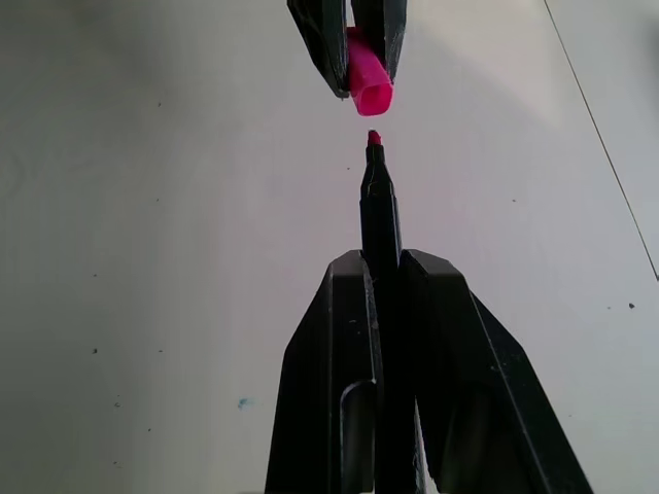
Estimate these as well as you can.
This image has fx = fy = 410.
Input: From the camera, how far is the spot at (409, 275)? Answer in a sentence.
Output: The camera sees the spot at (409, 275) at a depth of 85 mm.
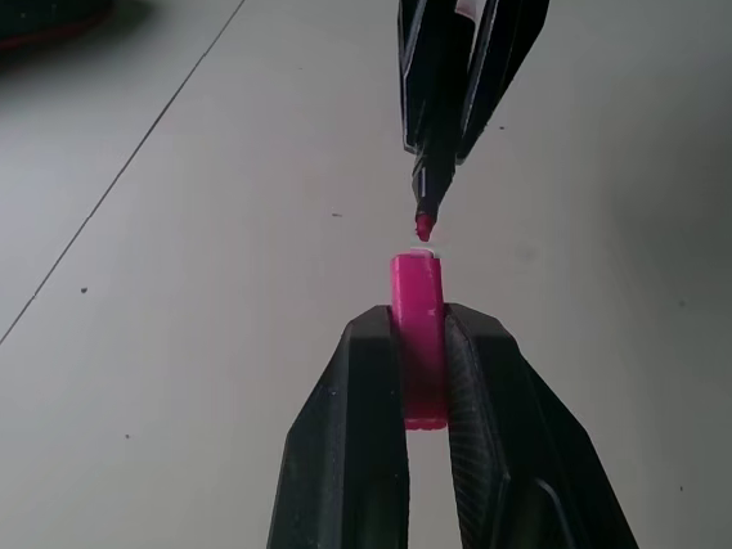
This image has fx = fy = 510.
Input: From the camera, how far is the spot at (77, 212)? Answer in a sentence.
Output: The camera sees the spot at (77, 212) at a depth of 241 mm.
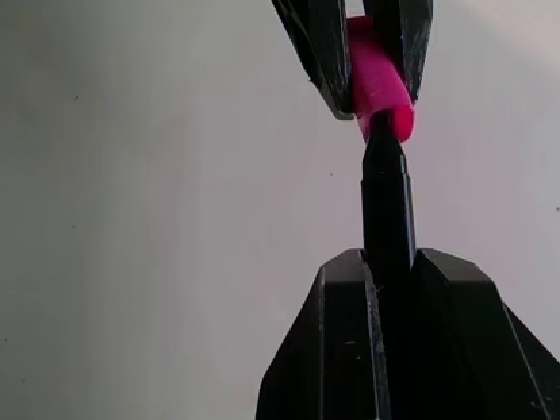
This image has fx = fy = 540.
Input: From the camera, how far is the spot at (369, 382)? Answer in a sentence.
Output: The camera sees the spot at (369, 382) at a depth of 60 mm.
